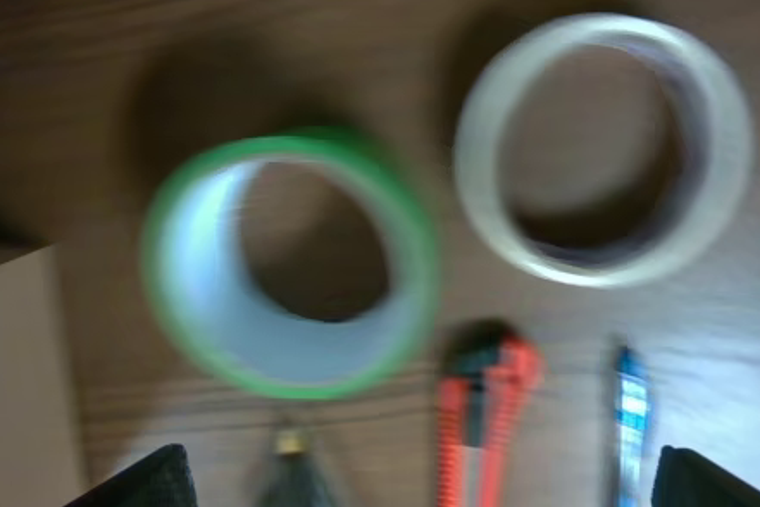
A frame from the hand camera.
To keep the white roll located at column 685, row 226 in view, which half of the photo should you cover, the right or left?
left
If this photo were flipped left to right, would the green roll located at column 286, row 356 appear to the left or right of the white roll located at column 685, row 226?
right
